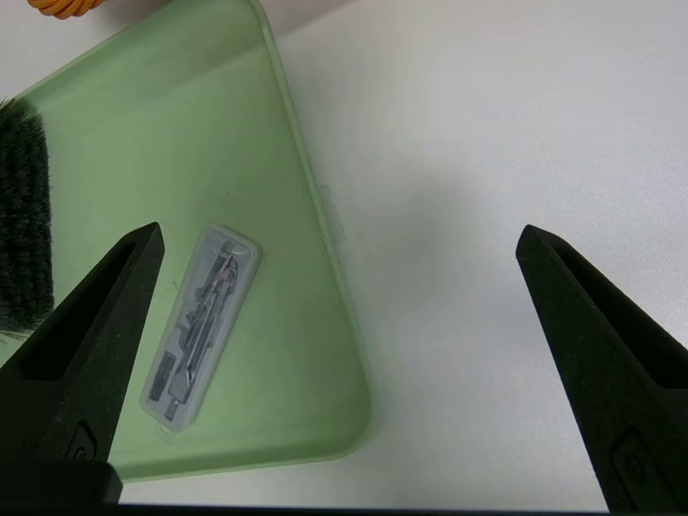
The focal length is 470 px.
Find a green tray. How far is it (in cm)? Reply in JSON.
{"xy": [175, 138], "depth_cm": 28.0}
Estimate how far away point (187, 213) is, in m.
0.280
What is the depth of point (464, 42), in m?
0.219
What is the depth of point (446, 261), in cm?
22.9
